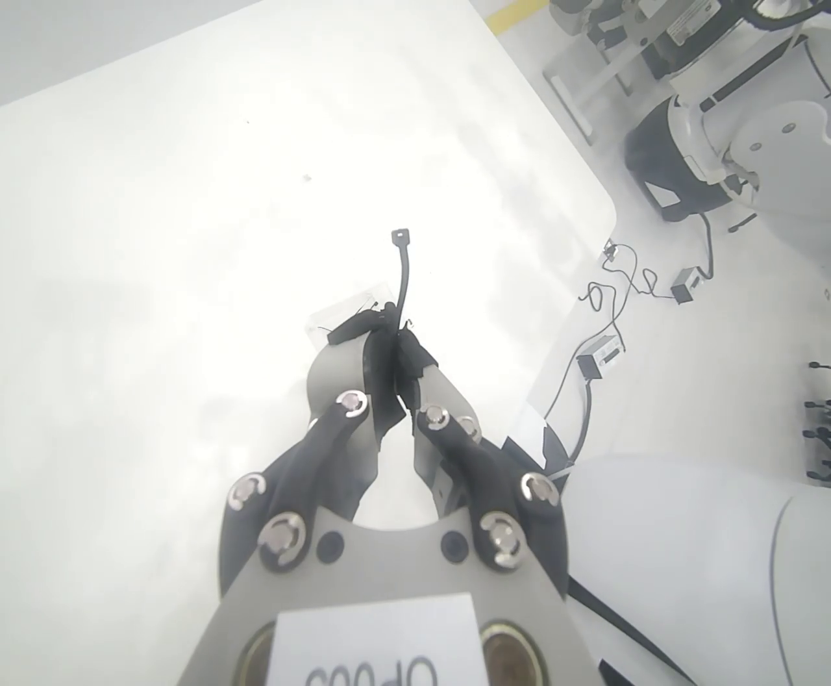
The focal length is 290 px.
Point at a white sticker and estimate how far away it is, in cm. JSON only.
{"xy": [419, 642], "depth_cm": 4.7}
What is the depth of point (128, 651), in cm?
22.3
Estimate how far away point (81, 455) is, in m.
0.230
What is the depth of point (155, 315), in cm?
26.4
